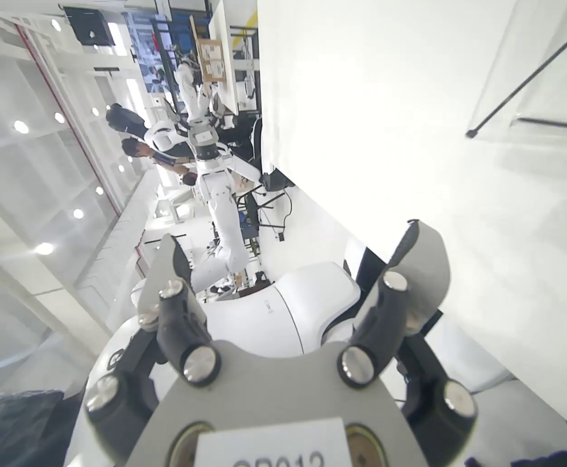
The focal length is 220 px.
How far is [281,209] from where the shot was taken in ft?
9.488

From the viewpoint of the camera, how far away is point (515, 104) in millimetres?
137

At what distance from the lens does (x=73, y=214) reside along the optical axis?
397.9cm

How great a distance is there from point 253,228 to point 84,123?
4.492 m

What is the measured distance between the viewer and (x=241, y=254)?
770 mm

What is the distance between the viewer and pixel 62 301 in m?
3.379

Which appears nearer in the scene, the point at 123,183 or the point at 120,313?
the point at 120,313

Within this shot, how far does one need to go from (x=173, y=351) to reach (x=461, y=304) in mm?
257

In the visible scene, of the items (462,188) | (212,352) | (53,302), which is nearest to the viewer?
(212,352)

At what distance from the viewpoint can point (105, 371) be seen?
0.377 metres

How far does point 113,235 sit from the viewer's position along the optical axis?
445.9 centimetres

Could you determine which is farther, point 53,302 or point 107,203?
point 107,203

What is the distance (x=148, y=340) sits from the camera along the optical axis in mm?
80

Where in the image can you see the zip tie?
(514, 90)

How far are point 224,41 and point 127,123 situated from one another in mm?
916

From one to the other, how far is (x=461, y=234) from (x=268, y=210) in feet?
11.368

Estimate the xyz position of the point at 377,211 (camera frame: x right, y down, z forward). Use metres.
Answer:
(0.134, -0.032, 0.283)

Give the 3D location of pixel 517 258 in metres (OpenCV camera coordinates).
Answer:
(0.184, 0.019, 0.157)
